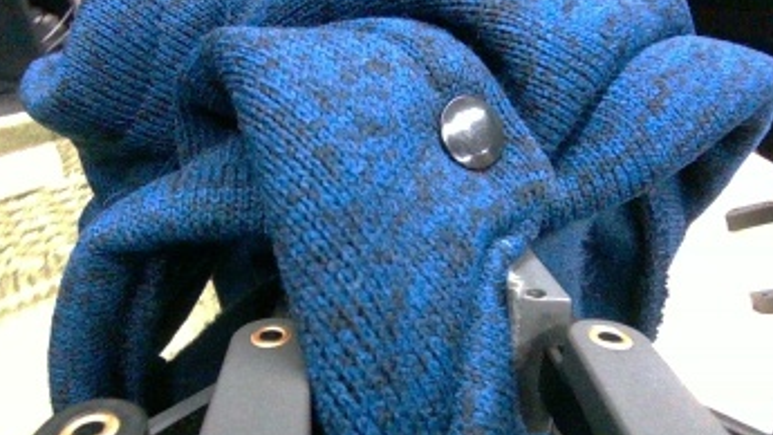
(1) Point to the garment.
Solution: 397,297
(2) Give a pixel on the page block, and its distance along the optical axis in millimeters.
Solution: I don't see any page block in this image.
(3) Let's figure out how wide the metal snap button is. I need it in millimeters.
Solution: 12 millimeters
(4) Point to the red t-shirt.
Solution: No red t-shirt in view, so I can't say.
